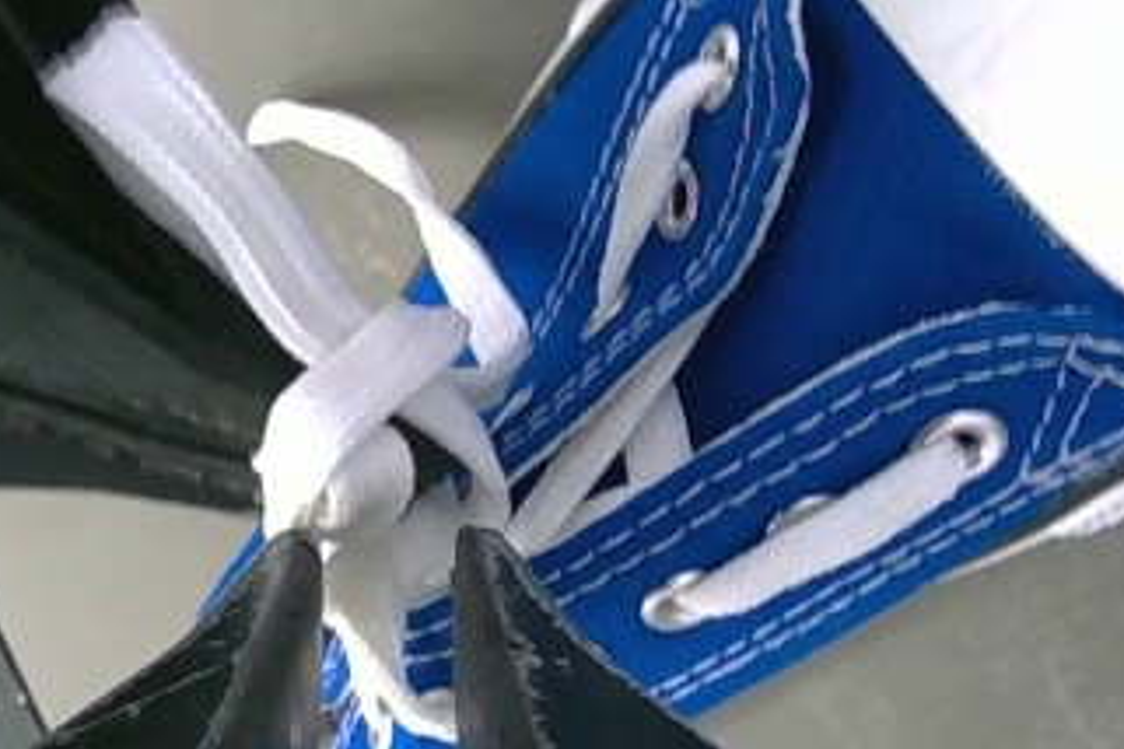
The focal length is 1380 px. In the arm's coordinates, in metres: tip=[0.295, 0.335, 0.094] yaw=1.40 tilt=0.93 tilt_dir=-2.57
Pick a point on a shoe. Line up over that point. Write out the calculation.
Shoe: at (1062, 78)
Going straight down, the gripper lands at: (538, 497)
Offset right in the image ~ 0.054 m
Offset up in the image ~ 0.052 m
Image right, in the arm's axes = (cos(yaw), sin(yaw)) = (cos(1.40), sin(1.40)) = (0.170, 0.985)
Image up, in the arm's axes = (-sin(yaw), cos(yaw)) = (-0.985, 0.170)
Move = offset right * image right + offset up * image up = 0.054 * (0.170, 0.985) + 0.052 * (-0.985, 0.170) = (-0.042, 0.062) m
Goal = tip + move = (0.295, 0.335) + (-0.042, 0.062) = (0.253, 0.397) m
Length of the move = sqrt((-0.042)**2 + 0.062**2) = 0.075 m
Lined up before moving (within 0.02 m)? 0.075 >= 0.02, so no
